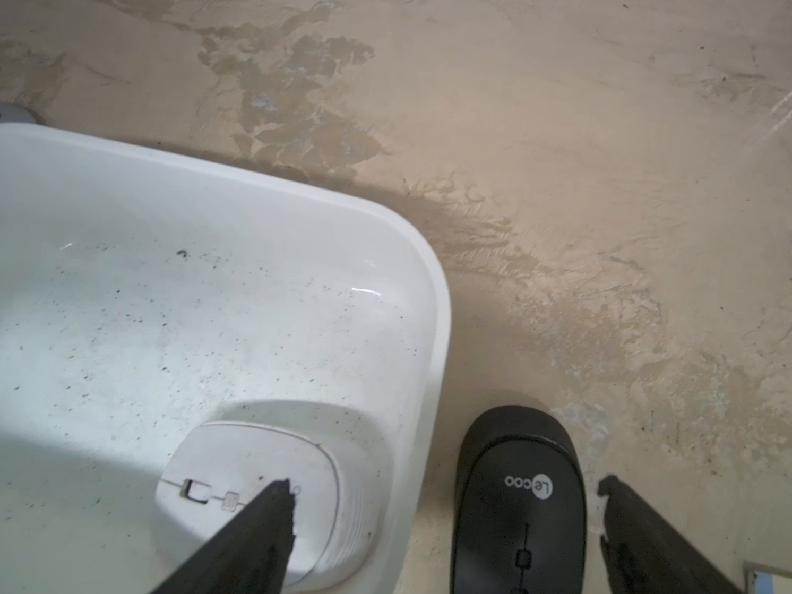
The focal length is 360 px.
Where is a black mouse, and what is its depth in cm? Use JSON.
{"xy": [519, 489], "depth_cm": 15.5}
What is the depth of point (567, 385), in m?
0.202
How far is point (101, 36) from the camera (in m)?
0.268
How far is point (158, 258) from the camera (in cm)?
21.2
